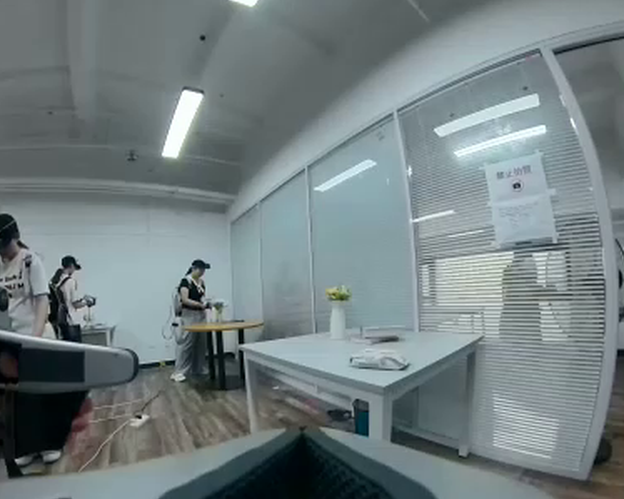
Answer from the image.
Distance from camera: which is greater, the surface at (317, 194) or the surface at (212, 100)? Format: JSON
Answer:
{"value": "surface at (212, 100)"}
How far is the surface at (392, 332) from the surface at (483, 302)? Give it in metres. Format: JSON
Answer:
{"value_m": 0.57}
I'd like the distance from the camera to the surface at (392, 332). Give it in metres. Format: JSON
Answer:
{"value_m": 1.27}
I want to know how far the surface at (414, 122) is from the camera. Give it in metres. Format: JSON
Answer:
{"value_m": 1.78}
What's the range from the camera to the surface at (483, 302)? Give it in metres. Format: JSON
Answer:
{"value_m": 1.28}
